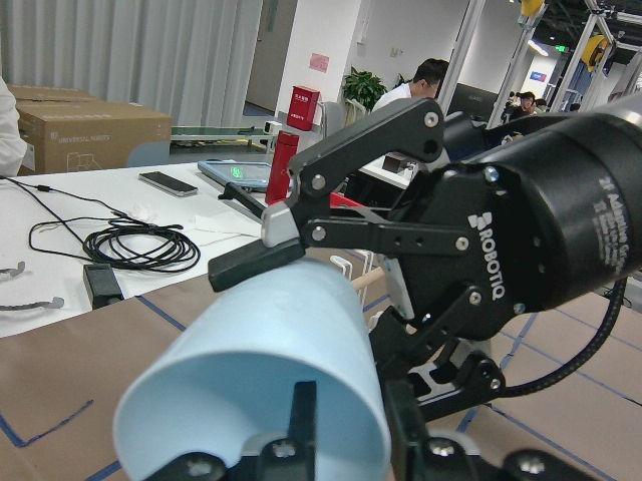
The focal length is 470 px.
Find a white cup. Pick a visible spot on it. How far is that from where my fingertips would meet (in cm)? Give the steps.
Where the fingertips would meet: pixel (359, 409), depth ≈ 16.0 cm
White cup: pixel (286, 328), depth ≈ 14.5 cm
Forward = object depth − fingertip depth = 14.5 − 16.0 = -1.5 cm
Right of the fingertips ≈ -2.4 cm
Down from the fingertips ≈ -3.1 cm
Distance = √(forward² + right² + down²) = √((-1.5)² + (-2.4)² + (-3.1)²) = 4.2 cm
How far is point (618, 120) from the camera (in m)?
0.19
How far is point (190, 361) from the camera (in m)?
0.17
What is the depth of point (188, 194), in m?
1.32
